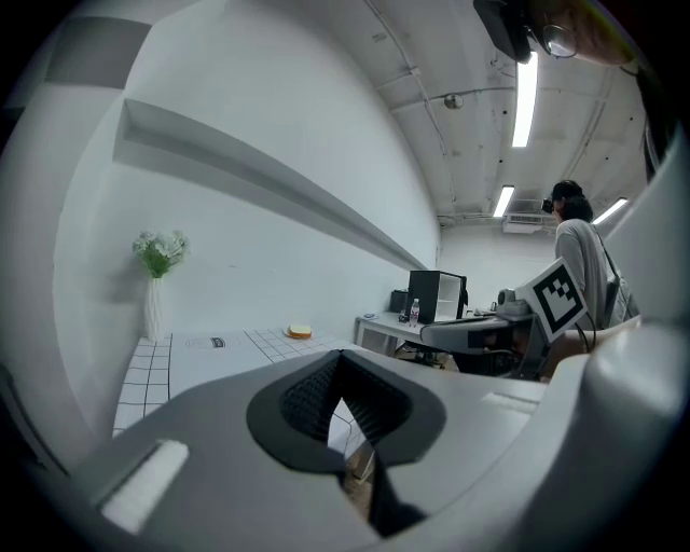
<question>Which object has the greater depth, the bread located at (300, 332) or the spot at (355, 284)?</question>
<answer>spot at (355, 284)</answer>
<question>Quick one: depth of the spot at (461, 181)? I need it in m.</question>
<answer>2.5</answer>
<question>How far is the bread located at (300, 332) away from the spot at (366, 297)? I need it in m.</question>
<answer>0.8</answer>
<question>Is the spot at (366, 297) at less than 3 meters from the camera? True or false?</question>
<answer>True.</answer>
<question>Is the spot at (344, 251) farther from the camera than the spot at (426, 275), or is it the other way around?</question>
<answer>spot at (426, 275)</answer>
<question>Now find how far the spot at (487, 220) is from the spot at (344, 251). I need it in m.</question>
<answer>4.7</answer>
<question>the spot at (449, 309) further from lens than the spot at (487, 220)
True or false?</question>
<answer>False.</answer>
